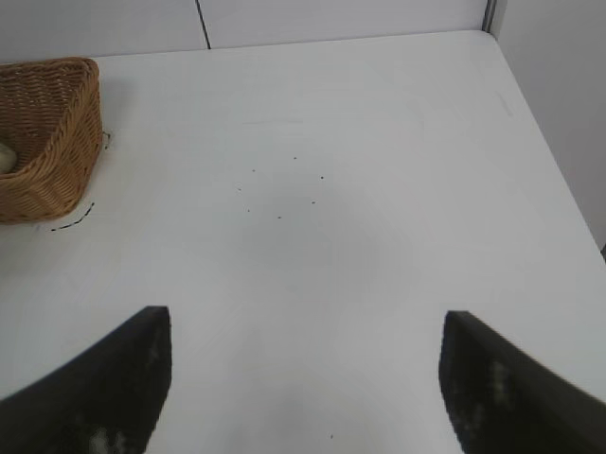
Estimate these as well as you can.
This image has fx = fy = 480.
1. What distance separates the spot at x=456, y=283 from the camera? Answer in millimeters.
424 millimetres
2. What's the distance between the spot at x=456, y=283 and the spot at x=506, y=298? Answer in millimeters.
41 millimetres
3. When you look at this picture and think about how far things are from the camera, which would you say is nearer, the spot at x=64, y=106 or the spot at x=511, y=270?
the spot at x=511, y=270
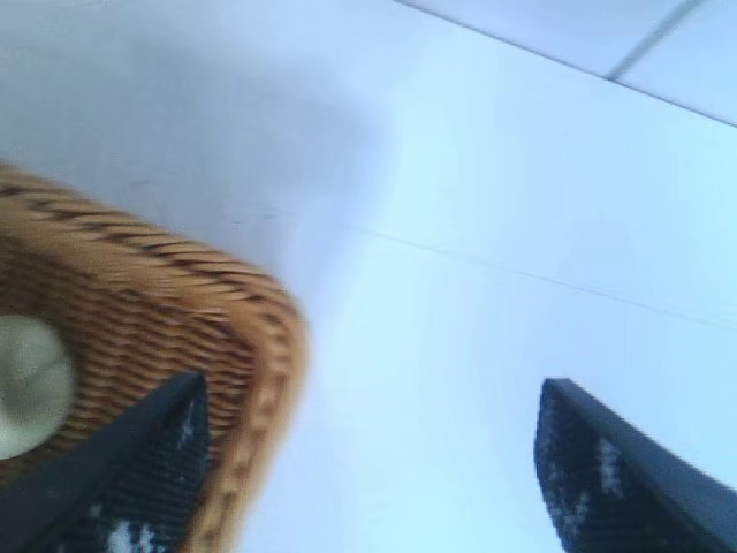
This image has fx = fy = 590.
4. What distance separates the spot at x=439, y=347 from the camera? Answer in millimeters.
300 millimetres
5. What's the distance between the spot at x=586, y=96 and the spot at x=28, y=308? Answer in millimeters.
303 millimetres
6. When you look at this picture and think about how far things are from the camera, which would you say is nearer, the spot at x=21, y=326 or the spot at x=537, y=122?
the spot at x=21, y=326
